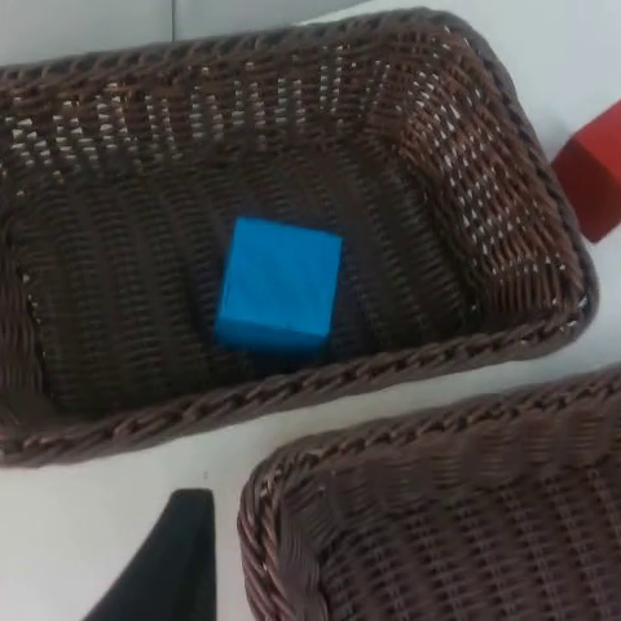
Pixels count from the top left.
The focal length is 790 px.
I'm about to grab the blue cube @ 278,285. How wide is it?
Options: 3.1cm | 7.8cm | 4.9cm
=> 4.9cm
How far is the red cube @ 604,180 from where the picture was taken?
Options: 19.6cm | 88.7cm | 9.2cm | 41.7cm
=> 41.7cm
